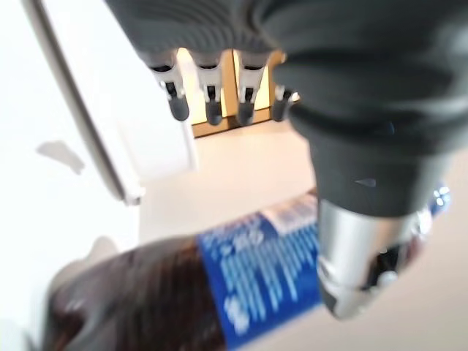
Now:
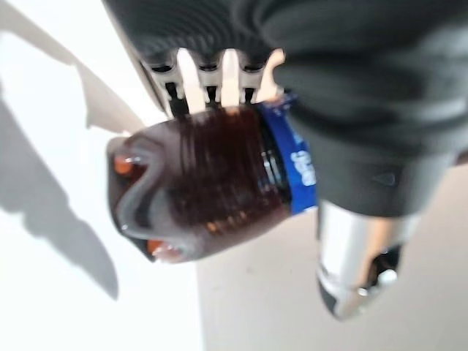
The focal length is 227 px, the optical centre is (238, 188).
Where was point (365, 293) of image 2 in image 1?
on the gripper
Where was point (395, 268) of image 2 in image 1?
on the gripper
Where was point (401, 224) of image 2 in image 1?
on the gripper
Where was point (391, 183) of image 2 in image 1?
on the gripper
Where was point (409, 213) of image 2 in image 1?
on the gripper
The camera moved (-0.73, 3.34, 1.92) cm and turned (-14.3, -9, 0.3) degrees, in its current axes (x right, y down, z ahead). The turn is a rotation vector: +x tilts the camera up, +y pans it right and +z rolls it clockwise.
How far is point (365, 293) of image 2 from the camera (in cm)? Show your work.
Same point in image 1: it moves with the camera, so can't triangulate
Depth ~ 8.2 cm
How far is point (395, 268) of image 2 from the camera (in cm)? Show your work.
Same point in image 1: it moves with the camera, so can't triangulate
Depth ~ 7.5 cm
